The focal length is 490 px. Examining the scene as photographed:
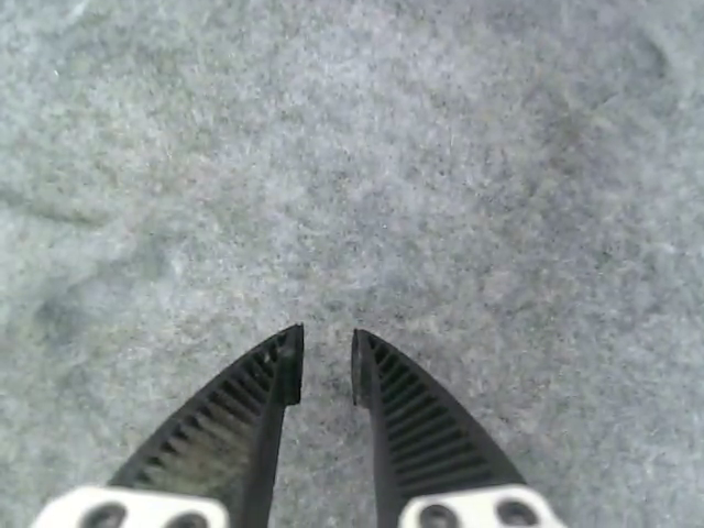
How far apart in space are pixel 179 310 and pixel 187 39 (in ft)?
0.255

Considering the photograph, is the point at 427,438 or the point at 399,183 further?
the point at 399,183

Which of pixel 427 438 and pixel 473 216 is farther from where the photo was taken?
pixel 473 216

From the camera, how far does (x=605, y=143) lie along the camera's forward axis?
5.97 inches

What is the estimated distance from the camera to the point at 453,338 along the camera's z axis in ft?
0.466

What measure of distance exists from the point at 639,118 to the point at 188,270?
14.2 centimetres

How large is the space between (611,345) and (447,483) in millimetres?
84

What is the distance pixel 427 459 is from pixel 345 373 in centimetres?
4.9

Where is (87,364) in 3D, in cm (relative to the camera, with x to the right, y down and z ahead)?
(-7.3, 2.7, 13.3)

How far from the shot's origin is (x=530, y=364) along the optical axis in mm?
144

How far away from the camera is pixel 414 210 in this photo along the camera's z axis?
144mm

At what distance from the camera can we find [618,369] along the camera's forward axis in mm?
146

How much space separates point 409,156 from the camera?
0.146 metres

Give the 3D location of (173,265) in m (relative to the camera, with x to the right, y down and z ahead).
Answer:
(-0.052, 0.000, 0.137)

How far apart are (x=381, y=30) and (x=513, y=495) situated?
129 mm

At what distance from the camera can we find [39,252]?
13.2 centimetres

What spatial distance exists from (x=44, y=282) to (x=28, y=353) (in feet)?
0.063

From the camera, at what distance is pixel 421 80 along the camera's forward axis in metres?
0.148

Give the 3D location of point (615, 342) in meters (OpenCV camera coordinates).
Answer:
(0.075, 0.023, 0.147)

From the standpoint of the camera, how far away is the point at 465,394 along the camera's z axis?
0.463 ft
